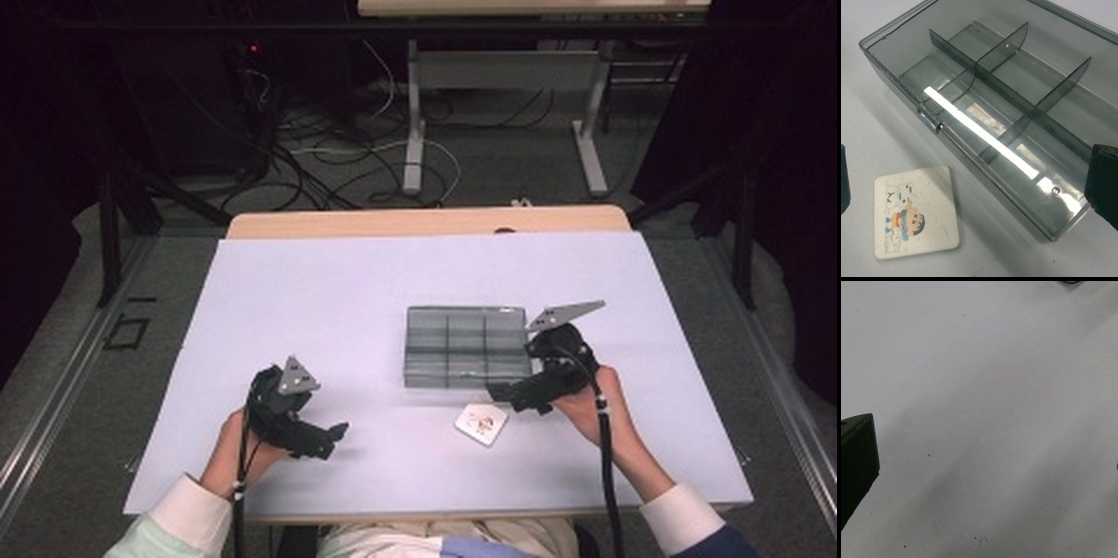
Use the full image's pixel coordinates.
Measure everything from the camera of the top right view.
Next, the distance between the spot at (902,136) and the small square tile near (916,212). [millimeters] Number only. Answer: 66
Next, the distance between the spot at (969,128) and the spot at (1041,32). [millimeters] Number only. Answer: 118
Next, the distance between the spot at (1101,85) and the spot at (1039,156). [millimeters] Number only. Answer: 79
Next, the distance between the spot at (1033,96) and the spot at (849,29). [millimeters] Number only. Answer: 219
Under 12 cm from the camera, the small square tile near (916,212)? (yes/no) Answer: No
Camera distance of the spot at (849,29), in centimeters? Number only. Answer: 26.8
